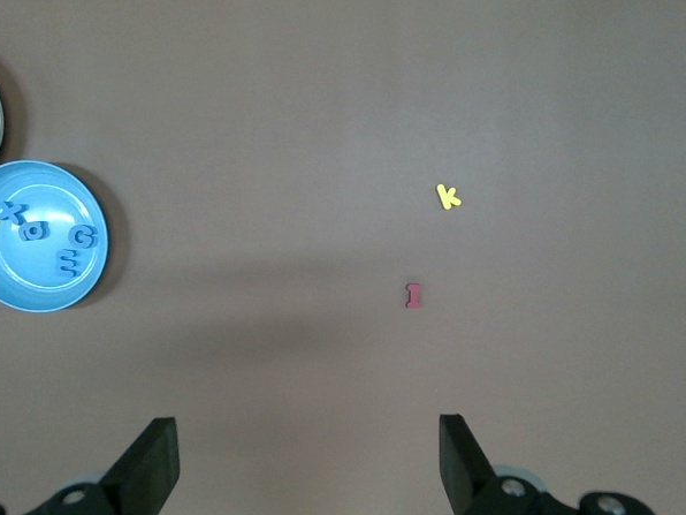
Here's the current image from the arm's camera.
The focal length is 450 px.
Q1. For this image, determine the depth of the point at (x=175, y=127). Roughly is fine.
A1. 57 cm

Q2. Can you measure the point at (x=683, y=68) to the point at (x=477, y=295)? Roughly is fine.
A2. 37 cm

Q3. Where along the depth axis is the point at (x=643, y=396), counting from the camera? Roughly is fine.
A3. 59 cm

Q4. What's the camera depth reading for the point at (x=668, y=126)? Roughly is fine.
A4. 55 cm

